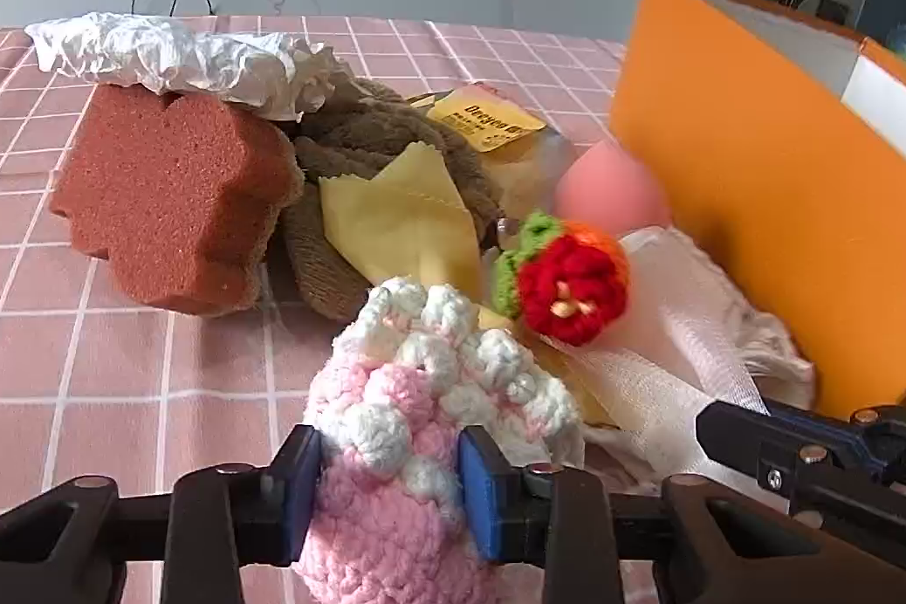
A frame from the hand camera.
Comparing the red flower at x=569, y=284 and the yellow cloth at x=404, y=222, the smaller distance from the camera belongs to the red flower.
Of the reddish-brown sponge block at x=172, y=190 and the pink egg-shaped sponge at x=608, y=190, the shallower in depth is the reddish-brown sponge block.
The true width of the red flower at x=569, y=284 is 0.034 meters.
